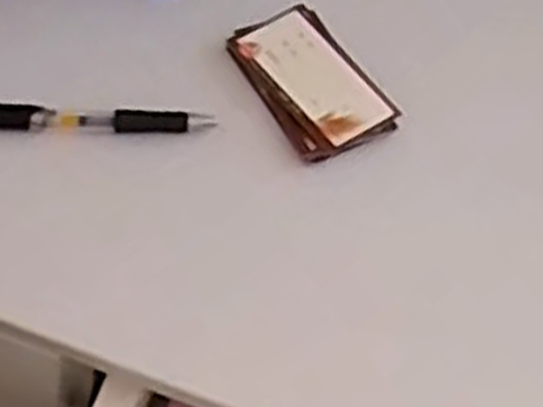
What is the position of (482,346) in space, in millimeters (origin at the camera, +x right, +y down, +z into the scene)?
(135, 92, 669)

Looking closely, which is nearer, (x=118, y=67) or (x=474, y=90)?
(x=118, y=67)

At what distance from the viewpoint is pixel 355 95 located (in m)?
0.530

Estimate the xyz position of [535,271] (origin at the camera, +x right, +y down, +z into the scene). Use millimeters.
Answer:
(167, 43, 661)

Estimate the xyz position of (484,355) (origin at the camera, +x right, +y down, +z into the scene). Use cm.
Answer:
(13.6, 9.7, 66.9)

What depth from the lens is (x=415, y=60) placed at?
24.90 inches

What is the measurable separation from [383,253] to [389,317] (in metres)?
0.042

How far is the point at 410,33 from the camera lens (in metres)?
0.630

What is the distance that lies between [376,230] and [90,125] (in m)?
0.227

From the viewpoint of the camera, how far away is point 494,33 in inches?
24.83

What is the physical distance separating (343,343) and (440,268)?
79 millimetres

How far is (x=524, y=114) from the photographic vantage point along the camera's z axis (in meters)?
0.638

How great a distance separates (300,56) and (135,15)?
10.2cm

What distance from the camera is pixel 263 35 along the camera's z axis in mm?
545

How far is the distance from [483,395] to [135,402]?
286mm

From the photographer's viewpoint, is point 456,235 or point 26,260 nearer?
point 26,260

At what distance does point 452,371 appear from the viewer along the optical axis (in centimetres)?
67.1

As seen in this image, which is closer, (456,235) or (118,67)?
(118,67)

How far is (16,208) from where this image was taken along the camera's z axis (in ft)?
1.667

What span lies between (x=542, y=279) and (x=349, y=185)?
13.6 centimetres

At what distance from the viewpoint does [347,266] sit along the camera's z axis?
2.162ft
